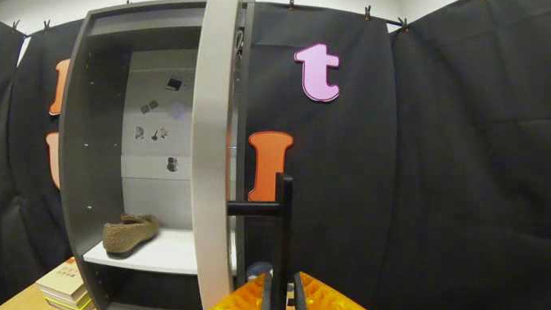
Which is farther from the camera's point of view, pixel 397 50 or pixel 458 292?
pixel 397 50

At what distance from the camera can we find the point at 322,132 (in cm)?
90.4

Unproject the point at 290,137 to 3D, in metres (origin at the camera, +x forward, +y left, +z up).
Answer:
(0.891, -0.052, 0.068)

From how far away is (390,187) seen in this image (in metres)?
0.908

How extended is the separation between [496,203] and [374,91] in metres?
0.639

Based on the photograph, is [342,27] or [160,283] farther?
[342,27]

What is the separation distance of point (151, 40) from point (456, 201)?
1119 mm

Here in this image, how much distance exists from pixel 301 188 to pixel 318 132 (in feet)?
0.746

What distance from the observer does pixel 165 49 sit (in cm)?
68.8

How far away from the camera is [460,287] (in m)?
0.646

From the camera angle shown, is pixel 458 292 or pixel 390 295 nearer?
pixel 458 292

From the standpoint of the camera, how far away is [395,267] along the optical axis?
0.912 metres

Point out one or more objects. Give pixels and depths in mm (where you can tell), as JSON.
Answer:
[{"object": "open door", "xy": [215, 132]}, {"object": "shoe cabinet", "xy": [98, 132], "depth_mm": 535}]

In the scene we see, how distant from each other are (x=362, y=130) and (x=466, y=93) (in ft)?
1.435

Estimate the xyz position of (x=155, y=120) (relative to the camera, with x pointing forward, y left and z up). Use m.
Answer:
(0.705, 0.350, 0.117)

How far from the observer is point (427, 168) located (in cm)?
89.8

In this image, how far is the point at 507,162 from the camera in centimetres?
59.1

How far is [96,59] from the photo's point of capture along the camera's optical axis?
1.561 ft
